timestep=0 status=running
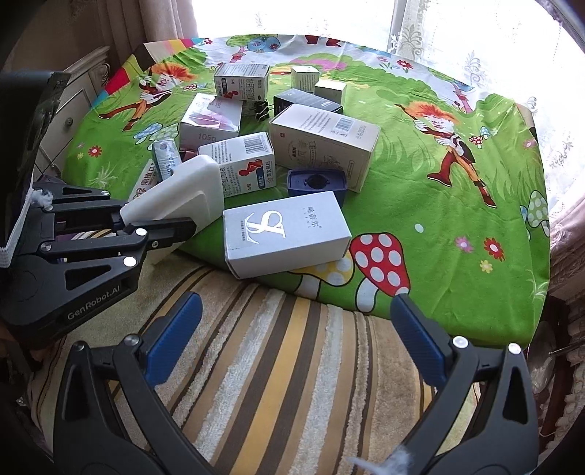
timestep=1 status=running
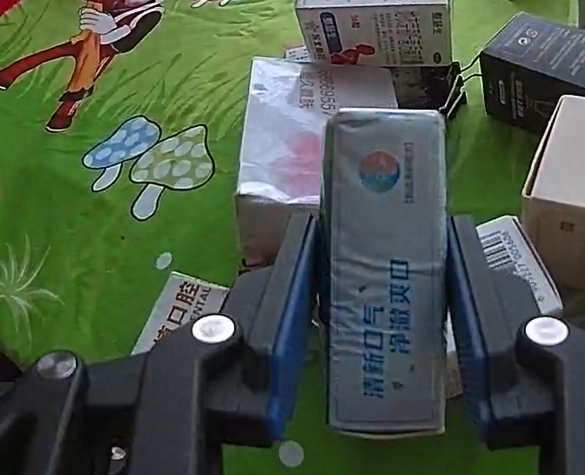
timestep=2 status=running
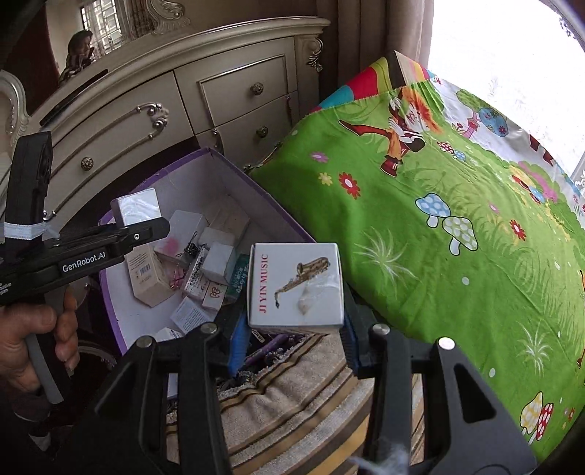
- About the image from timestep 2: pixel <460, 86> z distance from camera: 42.1 cm
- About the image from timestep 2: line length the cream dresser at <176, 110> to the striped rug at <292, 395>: 45.7 cm
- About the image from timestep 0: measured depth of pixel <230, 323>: 12.6 cm
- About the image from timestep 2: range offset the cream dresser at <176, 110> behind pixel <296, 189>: 8.1 cm
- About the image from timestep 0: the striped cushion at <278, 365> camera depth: 10.5 cm
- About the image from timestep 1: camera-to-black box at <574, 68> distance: 18.8 cm
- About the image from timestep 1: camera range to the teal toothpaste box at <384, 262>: 10.8 cm
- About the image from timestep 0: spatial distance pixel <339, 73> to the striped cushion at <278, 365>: 53.2 cm
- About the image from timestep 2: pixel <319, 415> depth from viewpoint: 11.3 cm
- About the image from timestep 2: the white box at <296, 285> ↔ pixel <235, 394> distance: 12.4 cm
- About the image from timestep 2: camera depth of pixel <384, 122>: 33.6 cm
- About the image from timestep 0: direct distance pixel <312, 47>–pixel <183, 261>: 61.1 cm
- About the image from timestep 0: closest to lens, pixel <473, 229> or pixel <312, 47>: pixel <473, 229>
